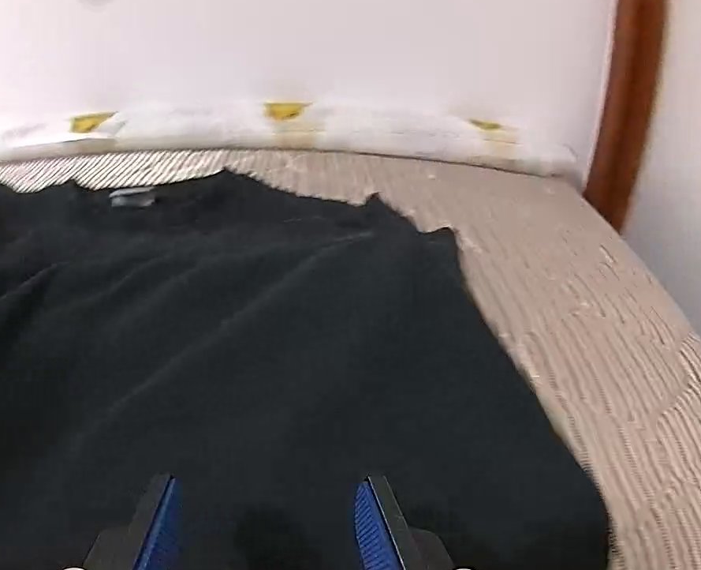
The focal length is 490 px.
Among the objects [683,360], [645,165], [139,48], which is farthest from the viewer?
[645,165]

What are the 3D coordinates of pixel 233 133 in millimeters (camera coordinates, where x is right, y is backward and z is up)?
(-127, -532, 176)

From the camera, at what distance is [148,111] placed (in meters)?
0.54

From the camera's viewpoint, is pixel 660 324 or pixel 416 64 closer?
pixel 660 324

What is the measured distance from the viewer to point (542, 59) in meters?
0.57

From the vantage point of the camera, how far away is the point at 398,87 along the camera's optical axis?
1.909 feet

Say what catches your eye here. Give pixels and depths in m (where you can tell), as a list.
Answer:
- striped bed (653,379): 0.296 m
- black sweatshirt (139,339)

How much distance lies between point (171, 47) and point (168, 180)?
0.677 feet

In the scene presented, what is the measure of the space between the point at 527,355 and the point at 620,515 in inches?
4.68

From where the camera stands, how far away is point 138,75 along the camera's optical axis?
0.54 meters

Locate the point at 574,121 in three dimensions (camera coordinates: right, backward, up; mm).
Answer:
(321, -616, 238)

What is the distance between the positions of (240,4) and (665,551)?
63.5 cm

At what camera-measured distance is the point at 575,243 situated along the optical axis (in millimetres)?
445

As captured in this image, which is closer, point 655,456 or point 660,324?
point 655,456

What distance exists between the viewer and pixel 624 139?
1.952ft

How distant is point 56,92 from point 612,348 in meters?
0.67

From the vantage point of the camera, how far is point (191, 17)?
1.673ft

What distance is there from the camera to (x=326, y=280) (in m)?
0.25
